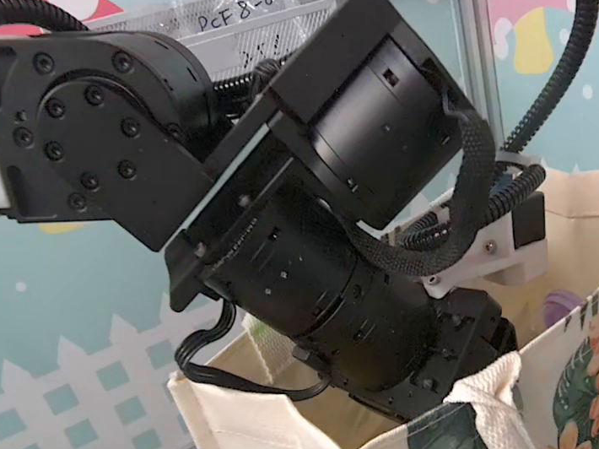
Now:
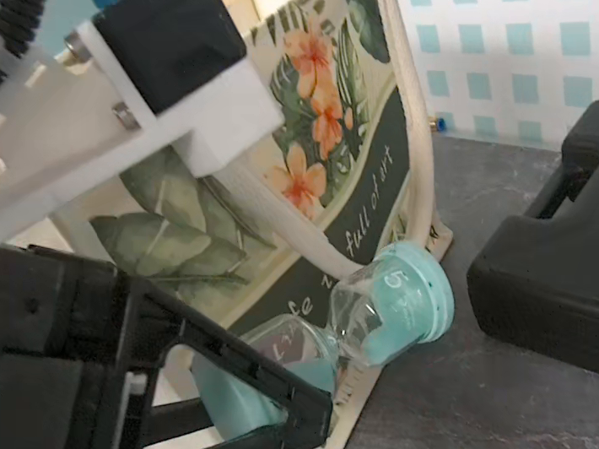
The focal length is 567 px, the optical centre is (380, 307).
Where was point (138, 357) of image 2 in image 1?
moved
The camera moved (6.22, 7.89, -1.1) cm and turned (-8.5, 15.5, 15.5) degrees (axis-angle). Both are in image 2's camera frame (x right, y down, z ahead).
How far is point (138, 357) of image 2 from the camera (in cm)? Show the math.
Same point in image 1: it moved, so can't triangulate
Depth ≈ 14.2 cm
